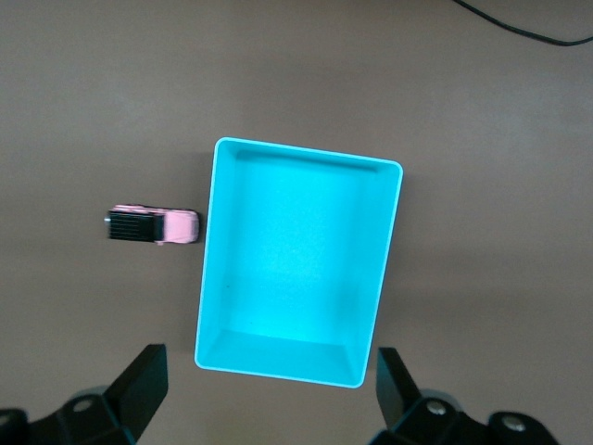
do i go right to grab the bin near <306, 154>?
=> Yes
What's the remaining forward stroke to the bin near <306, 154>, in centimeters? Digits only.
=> 34.3
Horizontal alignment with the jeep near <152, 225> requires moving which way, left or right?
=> left
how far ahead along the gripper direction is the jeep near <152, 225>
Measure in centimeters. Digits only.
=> 34.3
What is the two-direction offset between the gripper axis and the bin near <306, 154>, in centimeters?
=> 2.4 to the right, then 11.6 up
